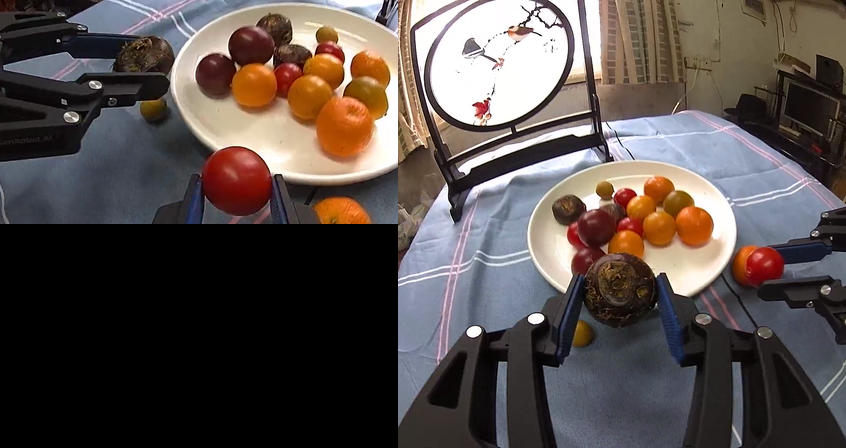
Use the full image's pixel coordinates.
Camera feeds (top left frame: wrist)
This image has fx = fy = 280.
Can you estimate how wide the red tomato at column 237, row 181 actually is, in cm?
3.0 cm
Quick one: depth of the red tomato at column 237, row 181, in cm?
11.0 cm
